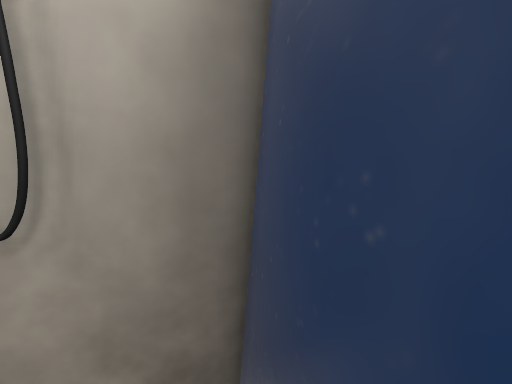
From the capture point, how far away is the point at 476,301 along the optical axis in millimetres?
48

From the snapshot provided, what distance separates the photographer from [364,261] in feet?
0.268

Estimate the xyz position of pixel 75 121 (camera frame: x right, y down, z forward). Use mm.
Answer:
(-175, -68, 195)

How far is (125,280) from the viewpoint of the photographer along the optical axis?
23.8 centimetres

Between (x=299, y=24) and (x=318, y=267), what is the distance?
0.547 feet

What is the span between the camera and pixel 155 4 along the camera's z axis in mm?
192

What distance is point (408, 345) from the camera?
64mm

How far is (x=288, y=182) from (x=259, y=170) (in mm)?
85

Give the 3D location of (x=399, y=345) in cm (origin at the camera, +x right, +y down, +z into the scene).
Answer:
(4.8, 5.1, 6.7)

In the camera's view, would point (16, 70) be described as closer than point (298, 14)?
No

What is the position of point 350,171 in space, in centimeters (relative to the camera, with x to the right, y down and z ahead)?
(4.3, -0.9, 9.1)

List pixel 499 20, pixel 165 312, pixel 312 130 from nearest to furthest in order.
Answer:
pixel 499 20
pixel 312 130
pixel 165 312

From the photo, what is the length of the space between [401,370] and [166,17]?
296 mm

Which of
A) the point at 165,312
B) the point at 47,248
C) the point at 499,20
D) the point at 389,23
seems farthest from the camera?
the point at 165,312

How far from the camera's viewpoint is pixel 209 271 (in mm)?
263

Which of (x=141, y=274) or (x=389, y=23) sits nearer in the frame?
(x=389, y=23)

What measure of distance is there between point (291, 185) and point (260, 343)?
0.179 m

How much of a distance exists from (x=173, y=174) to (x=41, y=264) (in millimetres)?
166

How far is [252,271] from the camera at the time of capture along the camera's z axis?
254 millimetres

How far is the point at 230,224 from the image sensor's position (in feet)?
0.841

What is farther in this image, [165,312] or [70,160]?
[165,312]

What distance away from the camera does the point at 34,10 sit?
17.2cm

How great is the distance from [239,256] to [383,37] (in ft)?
0.825
